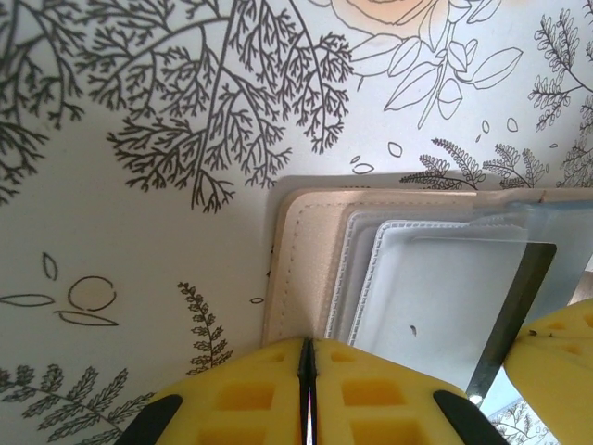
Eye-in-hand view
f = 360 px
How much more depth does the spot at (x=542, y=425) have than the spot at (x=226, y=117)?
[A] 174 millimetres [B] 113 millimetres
A
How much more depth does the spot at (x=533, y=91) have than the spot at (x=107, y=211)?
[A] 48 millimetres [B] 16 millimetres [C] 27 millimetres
A
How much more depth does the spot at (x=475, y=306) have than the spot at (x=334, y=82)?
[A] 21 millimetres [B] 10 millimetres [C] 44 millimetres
C
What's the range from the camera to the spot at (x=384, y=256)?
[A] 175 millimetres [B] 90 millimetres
B
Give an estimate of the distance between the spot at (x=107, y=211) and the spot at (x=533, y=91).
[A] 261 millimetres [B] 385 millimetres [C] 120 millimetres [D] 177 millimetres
C
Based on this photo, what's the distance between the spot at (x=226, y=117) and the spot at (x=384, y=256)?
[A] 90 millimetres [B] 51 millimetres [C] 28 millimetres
B
